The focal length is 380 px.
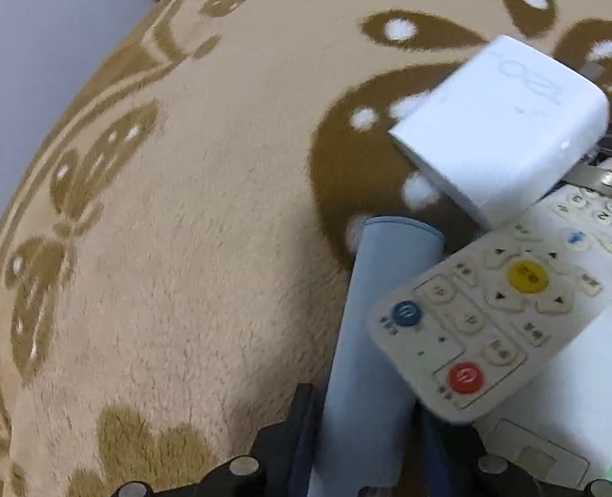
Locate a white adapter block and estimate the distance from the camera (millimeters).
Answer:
[501, 126], 103 millimeters

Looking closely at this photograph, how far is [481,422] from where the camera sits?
96 millimetres

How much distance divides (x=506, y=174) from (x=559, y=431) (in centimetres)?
8.0

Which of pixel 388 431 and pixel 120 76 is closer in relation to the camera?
pixel 388 431

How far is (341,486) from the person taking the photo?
0.087 metres

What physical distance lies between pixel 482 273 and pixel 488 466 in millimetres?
51

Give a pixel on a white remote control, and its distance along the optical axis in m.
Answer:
(519,303), 0.083 m

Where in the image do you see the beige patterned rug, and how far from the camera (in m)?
[177, 278], 0.157 m

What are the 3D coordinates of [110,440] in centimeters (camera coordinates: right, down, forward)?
(-9.6, 8.4, 14.2)

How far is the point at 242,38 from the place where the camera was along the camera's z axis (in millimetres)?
213

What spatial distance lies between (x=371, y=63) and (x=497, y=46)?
6.9 cm

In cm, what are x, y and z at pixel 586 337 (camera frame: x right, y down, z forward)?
(8.6, 2.6, 9.0)

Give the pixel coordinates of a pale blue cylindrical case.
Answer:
[372, 364]

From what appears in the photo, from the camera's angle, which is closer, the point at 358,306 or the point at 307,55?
the point at 358,306

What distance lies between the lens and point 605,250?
0.281 ft

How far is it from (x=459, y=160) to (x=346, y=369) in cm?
7.3

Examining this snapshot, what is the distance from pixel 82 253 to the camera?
0.187m

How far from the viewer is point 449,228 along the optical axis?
0.426 feet

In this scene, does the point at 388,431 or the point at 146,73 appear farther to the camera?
the point at 146,73

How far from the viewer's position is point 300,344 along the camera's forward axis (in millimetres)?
131

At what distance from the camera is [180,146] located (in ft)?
0.615
